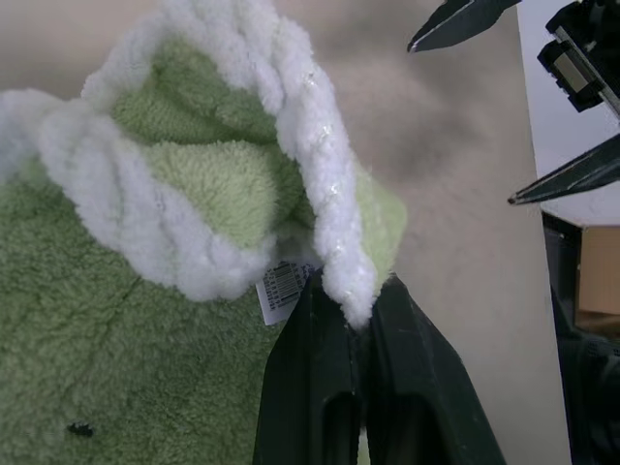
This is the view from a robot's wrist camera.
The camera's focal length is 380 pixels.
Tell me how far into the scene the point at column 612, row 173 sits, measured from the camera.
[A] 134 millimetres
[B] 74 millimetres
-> [A]
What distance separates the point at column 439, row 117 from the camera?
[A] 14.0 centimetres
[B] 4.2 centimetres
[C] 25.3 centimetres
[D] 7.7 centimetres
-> [C]
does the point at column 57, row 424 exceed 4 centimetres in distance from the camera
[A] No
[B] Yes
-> [B]
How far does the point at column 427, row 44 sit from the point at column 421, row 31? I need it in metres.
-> 0.006 metres
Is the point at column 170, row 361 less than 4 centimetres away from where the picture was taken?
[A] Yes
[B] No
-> [B]
